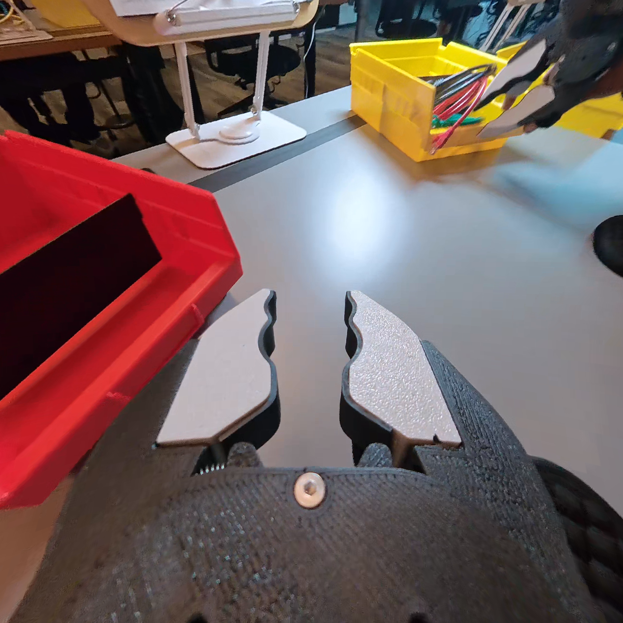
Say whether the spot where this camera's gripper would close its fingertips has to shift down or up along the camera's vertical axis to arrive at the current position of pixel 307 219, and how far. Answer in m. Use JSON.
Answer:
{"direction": "up", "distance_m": 0.115}

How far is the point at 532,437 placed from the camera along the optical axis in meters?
0.198

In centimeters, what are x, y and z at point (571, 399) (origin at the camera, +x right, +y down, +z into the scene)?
(21.4, 7.2, 21.5)

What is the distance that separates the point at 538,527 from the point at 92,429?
0.699 ft

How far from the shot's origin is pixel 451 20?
292.9 centimetres

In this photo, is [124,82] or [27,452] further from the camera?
[124,82]

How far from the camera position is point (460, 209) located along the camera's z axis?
1.219ft

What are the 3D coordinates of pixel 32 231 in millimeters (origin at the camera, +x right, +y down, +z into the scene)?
(-338, -97, 317)

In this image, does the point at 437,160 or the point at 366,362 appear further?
the point at 437,160

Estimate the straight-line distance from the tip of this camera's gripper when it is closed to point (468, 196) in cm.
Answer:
37.7

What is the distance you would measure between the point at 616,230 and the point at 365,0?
2.475 feet

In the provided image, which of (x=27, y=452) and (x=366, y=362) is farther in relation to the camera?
(x=27, y=452)

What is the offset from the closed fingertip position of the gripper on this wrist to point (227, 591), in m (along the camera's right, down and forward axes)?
(-0.012, 0.050, -0.106)

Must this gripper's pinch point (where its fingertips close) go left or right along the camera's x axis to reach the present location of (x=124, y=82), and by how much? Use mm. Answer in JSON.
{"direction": "left", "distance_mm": 1109}

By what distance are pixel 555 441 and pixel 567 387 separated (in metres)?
0.053

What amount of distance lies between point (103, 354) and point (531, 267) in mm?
453

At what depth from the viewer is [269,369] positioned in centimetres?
8.1

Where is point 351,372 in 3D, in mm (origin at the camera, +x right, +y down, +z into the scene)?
(12, 19, 80)

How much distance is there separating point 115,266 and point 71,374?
0.326ft

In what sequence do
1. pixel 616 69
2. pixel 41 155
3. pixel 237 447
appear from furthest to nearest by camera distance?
pixel 616 69, pixel 41 155, pixel 237 447

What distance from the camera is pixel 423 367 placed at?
0.270ft

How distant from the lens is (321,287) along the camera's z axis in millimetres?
283

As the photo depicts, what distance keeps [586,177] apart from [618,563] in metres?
0.536

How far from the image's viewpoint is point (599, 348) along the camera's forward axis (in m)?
0.243

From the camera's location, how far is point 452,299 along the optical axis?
27.6 cm

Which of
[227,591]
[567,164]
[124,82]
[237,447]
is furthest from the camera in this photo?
[124,82]

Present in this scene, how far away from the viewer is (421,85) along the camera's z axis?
1.235 ft
